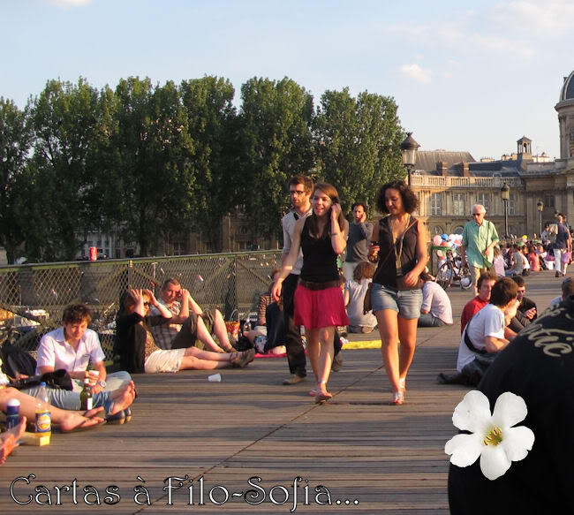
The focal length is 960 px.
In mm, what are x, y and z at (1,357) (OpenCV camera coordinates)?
(-2593, 906, 8688)

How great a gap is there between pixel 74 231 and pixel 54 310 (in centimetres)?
5107

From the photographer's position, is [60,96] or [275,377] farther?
[60,96]

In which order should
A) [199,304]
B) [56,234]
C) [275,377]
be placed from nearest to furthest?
[275,377], [199,304], [56,234]

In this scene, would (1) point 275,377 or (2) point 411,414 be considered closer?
(2) point 411,414

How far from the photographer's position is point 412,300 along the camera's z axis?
833cm

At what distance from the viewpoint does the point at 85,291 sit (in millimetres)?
11828

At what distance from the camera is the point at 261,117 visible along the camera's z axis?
222 feet

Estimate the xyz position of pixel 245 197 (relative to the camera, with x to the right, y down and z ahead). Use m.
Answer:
(-2.93, -4.19, 66.81)

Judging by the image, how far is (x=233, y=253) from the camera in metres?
15.7

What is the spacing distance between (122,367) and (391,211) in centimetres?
417

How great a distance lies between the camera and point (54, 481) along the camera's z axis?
18.8 feet

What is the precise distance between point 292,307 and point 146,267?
3.65 meters

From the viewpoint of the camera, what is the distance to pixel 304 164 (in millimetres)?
69188

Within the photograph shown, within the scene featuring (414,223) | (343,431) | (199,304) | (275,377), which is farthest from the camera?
(199,304)

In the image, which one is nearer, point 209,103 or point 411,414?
point 411,414

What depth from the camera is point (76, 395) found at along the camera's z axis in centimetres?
780

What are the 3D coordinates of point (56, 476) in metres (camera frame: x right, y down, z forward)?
(-1.41, 1.34, 5.86)

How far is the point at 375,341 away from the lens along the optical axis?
13625 mm

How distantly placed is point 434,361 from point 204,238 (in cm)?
5786

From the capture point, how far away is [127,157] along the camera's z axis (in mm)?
61125

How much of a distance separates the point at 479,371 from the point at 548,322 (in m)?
6.88

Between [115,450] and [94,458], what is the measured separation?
0.27 metres
